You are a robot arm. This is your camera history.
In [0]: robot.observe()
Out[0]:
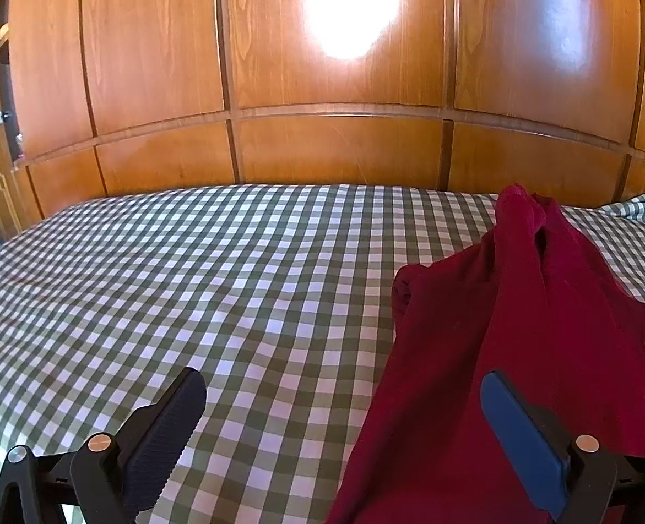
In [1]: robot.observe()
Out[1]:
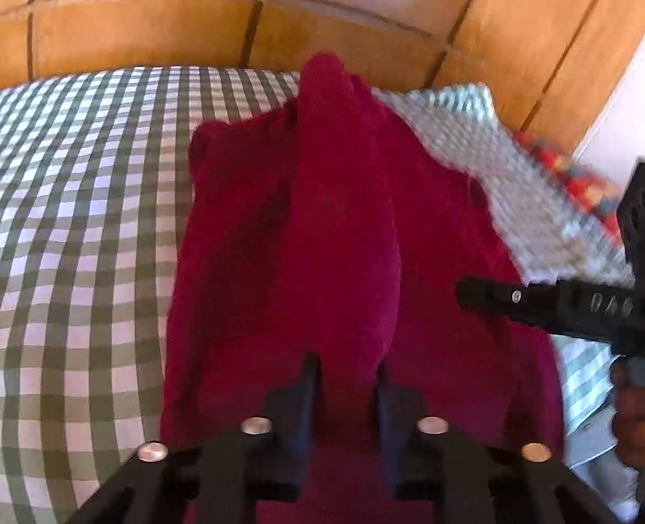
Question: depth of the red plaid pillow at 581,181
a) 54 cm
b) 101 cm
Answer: a) 54 cm

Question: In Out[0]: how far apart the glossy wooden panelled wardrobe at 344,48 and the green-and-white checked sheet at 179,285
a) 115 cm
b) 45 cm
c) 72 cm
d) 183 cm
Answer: b) 45 cm

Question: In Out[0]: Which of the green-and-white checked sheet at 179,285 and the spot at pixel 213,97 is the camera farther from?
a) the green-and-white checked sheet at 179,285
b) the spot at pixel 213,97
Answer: b) the spot at pixel 213,97

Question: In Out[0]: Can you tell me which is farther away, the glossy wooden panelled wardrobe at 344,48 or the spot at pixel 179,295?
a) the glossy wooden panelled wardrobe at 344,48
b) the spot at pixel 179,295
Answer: a) the glossy wooden panelled wardrobe at 344,48

